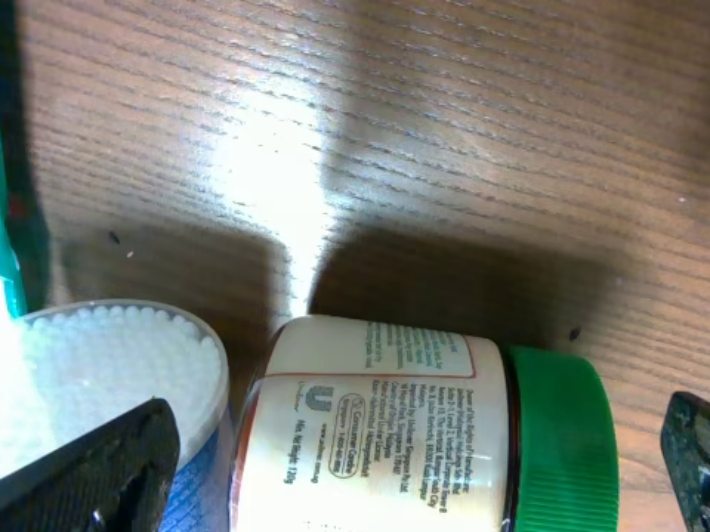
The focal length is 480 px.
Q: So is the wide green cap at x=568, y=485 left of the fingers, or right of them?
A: right
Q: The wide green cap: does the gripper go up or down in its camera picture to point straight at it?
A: down
